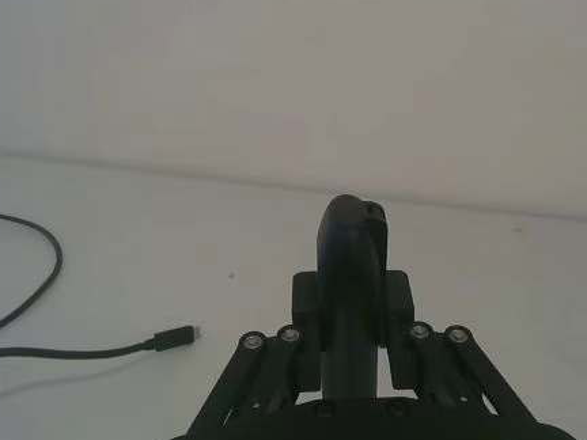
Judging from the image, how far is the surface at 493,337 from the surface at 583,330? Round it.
~6 cm
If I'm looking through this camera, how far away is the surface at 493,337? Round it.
~34 cm
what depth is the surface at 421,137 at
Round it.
~48 cm
